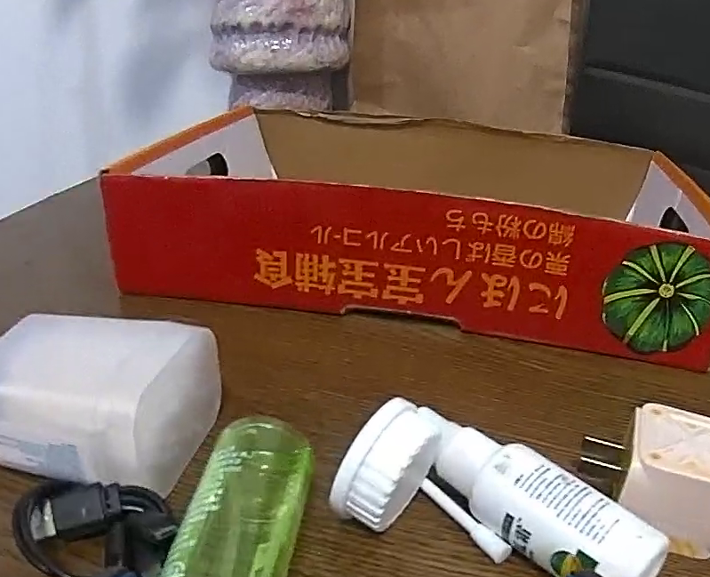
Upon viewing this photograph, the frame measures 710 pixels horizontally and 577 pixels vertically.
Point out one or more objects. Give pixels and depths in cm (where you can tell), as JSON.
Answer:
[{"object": "red cardboard box", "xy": [424, 275], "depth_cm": 31.7}, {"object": "coiled black cable", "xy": [95, 519]}, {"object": "white spray bottle", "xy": [566, 506], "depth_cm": 17.6}, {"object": "cream plug adapter", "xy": [690, 479], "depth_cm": 18.1}, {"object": "green bottle", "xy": [233, 537], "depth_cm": 15.8}]

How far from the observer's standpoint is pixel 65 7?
2.544 ft

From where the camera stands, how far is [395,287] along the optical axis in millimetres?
324

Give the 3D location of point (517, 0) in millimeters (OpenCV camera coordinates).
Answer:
(140, -260, 535)

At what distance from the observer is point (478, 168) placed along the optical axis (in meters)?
0.516

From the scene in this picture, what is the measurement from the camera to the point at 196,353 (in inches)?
8.95

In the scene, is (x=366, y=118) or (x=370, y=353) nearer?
(x=370, y=353)

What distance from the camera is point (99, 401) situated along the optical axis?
0.191 metres

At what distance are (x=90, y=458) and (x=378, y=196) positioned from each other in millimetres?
174

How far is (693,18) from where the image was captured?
0.444 meters

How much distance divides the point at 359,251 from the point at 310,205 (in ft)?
0.105

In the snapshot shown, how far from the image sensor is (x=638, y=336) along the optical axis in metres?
0.305

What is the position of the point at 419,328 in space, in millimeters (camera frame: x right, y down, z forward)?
(32, 20, 331)

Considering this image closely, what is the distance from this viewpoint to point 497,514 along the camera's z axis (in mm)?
188

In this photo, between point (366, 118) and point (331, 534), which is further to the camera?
point (366, 118)

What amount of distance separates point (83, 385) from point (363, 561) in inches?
4.15

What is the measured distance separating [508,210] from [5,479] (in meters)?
0.239

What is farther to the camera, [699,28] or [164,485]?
[699,28]
